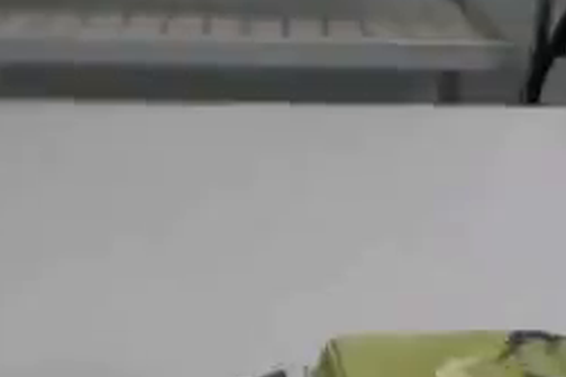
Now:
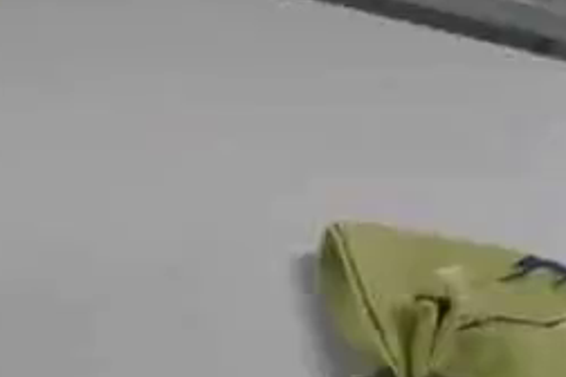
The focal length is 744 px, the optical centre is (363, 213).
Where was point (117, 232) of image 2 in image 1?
out of view
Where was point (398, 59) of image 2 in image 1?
[335, 148]
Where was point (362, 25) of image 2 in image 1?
[291, 120]
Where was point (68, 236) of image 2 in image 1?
out of view
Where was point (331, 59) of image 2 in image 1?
[273, 165]
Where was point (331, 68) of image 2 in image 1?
[276, 175]
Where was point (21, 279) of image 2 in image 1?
out of view
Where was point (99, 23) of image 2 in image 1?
[47, 187]
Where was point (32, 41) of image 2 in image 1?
out of view
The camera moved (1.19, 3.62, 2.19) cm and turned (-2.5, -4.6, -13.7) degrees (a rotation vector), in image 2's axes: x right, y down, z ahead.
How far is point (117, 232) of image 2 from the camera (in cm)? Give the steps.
Same point in image 1: out of view, so can't triangulate
Depth ≈ 27.5 cm
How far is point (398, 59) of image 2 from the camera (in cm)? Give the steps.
Same point in image 1: (335, 148)
Lens distortion: small
Without the rotation = (335, 148) rotated by (2.5, 4.6, 13.7) degrees = (414, 118)
Shift in y = 118 - 59 = 59 px
Pixels from centre = 118 - 213 = -95 px
Depth = (focal length · move down - pixels from centre · move ahead) / shift = (744 · 3.62 - (-95) · 2.19) / 59 = (2693.28 - (-208.05)) / 59 = 2901.33 / 59 = 49.2 cm
